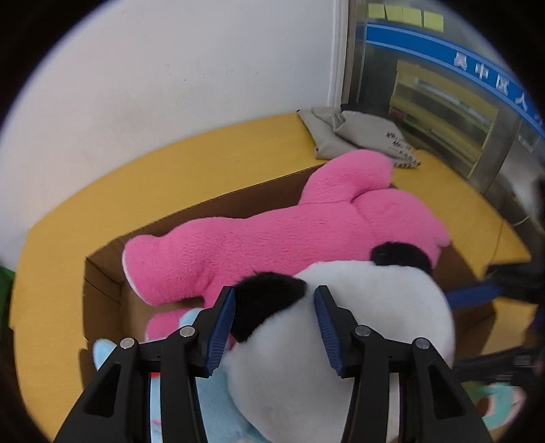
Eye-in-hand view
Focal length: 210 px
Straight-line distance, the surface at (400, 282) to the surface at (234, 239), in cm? 12.4 centimeters
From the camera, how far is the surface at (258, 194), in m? 0.249 meters, roughly.
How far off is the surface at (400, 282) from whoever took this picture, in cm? Its depth is about 10.3 centimeters.
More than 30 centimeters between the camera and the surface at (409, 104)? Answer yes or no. yes
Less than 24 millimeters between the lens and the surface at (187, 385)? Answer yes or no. no
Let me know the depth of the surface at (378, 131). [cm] Around 48.0 centimeters.
